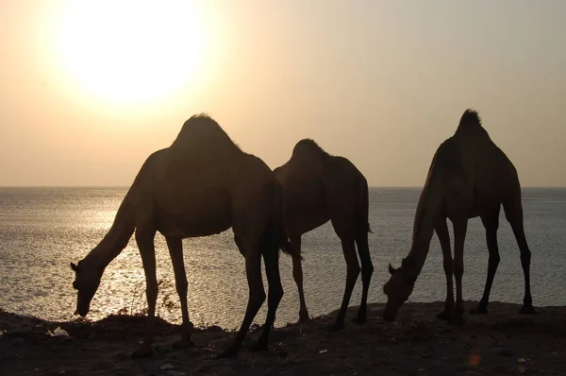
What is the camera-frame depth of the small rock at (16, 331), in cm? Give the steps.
Edge pixels: (4, 333), (31, 330)
True span parallel to the image plane ~ 39.2 cm
Apparent span = sqrt((31 - 4)**2 + (333 - 330)**2) = 27 px
Focal length ~ 720 px
Depth = focal length * true span / apparent span = 720 * 39.2 / 27 = 1045.3 cm
